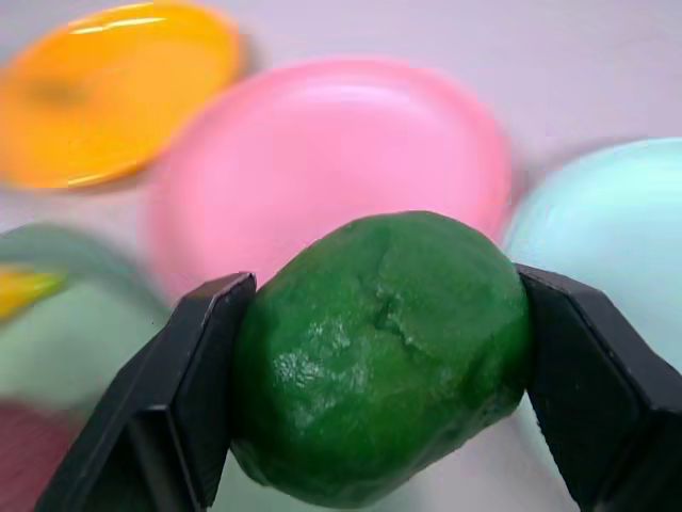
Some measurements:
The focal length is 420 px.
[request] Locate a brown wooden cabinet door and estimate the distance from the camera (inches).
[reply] Not found
[request] I'd like the distance from the camera to the green fruit at (383, 353). Measure in inches.
[reply] 2.7 inches
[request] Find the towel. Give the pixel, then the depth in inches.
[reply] Not in view
